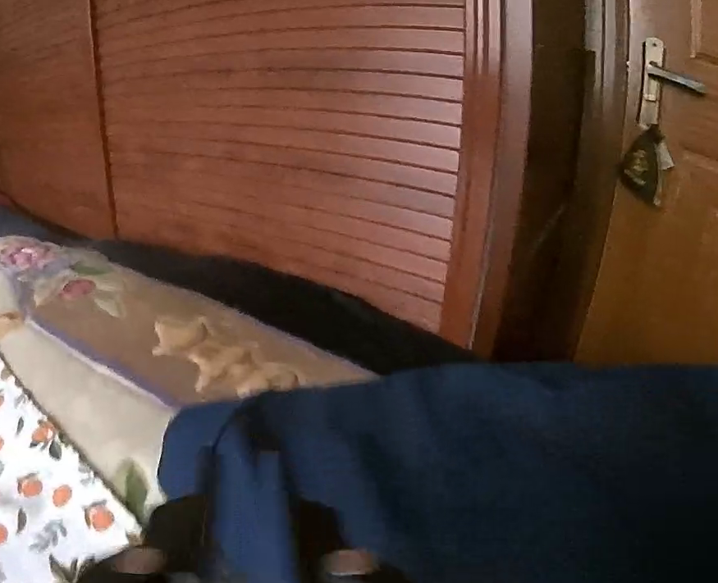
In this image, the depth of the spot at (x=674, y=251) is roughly 87.0 centimetres.
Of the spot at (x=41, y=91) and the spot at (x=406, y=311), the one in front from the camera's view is the spot at (x=406, y=311).
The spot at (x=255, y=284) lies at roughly 64.3 centimetres from the camera.
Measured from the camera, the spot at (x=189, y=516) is 8.7 centimetres away.
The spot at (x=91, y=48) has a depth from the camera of 75.3 centimetres.
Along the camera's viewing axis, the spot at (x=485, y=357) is 56.4 centimetres out.
